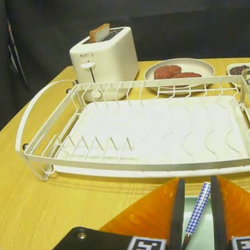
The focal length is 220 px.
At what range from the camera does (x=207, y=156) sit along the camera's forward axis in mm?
355

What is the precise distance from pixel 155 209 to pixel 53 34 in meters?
0.93

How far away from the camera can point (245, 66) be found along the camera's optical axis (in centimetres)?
58.9

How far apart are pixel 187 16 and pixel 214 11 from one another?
4.26 inches

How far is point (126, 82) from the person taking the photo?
0.50m

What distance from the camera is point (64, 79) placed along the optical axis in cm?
76.1

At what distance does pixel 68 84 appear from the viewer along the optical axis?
74.7 cm

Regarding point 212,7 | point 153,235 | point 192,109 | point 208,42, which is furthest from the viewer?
point 208,42

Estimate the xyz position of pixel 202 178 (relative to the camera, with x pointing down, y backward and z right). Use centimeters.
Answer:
(9.8, -32.2, 11.4)

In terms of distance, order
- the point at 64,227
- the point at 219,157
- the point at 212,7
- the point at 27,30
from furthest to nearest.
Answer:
the point at 27,30 > the point at 212,7 > the point at 219,157 > the point at 64,227

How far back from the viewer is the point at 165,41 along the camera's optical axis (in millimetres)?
791

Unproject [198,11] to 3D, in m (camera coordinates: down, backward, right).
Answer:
(-0.484, -0.691, 0.249)

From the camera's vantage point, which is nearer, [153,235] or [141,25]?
[153,235]

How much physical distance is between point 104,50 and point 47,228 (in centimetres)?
42.7

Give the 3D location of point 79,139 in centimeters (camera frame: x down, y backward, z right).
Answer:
(3.5, -46.9, -9.9)

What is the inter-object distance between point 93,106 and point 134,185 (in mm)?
281

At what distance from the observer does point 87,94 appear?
558 mm

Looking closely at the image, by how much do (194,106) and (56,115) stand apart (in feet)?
0.96

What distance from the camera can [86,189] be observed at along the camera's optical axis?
0.36 metres

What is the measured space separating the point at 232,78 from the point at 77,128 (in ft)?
1.20

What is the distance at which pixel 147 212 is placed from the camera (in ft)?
0.35

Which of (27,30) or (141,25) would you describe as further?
(27,30)
